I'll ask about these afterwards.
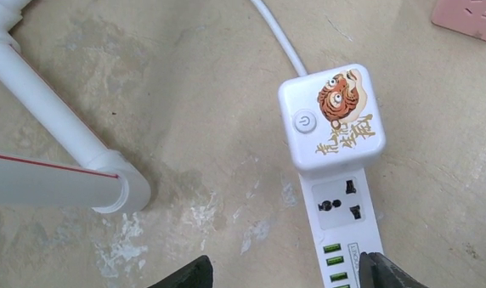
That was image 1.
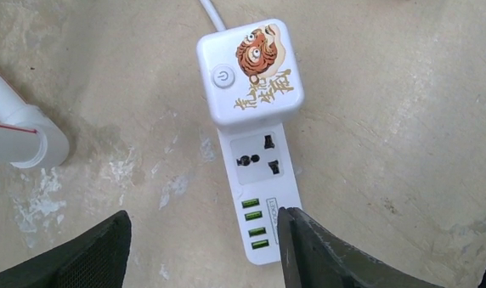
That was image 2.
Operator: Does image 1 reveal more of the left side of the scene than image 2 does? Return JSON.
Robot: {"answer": "yes"}
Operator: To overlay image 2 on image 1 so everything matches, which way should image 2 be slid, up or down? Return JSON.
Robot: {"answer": "down"}
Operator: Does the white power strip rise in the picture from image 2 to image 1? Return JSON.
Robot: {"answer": "no"}
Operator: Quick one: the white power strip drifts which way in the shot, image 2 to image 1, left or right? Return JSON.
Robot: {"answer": "right"}
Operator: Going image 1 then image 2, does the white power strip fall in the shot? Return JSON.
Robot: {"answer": "no"}
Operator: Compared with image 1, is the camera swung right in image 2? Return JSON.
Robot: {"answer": "yes"}
